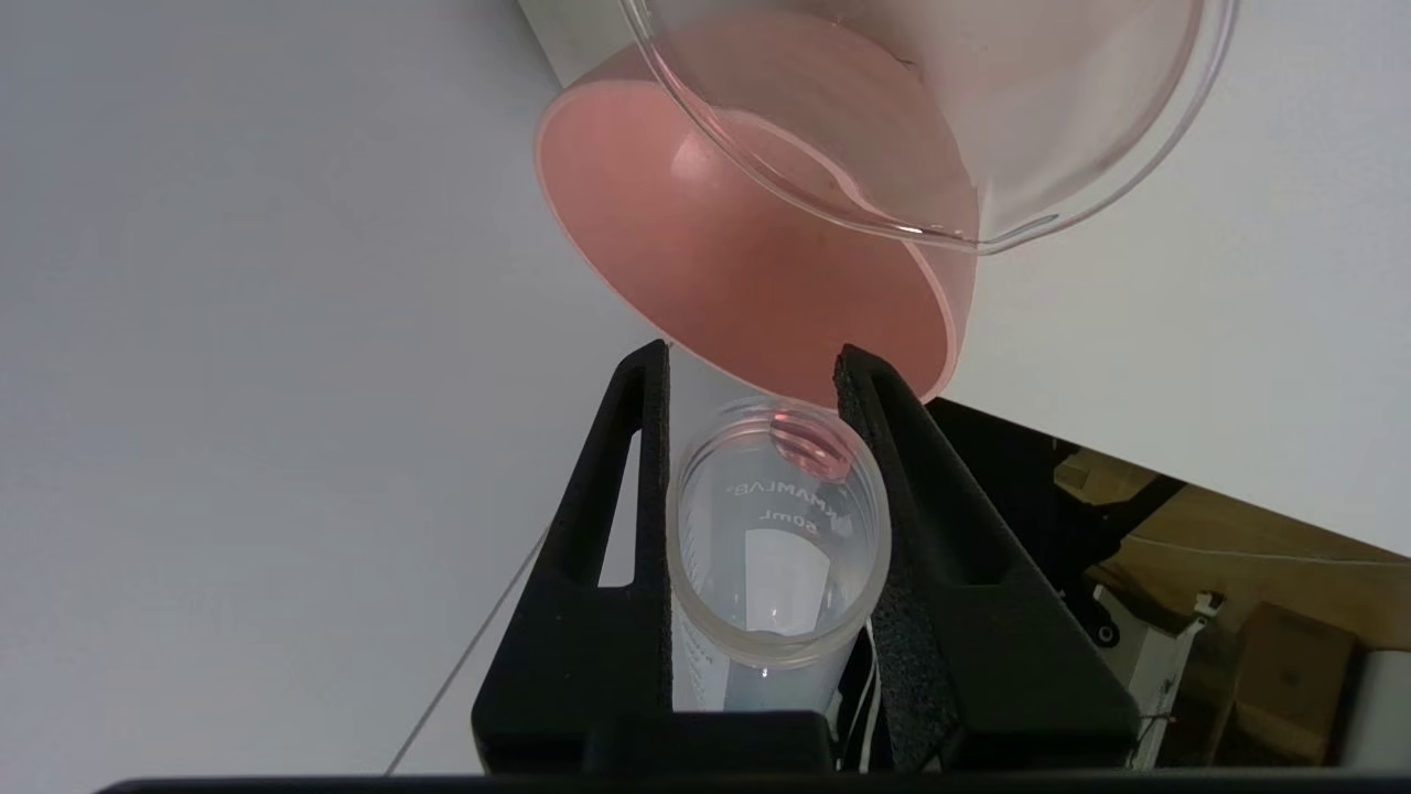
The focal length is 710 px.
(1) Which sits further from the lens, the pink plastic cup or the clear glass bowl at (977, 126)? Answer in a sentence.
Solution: Comparing the pink plastic cup and the clear glass bowl at (977, 126), the more distant object is the pink plastic cup.
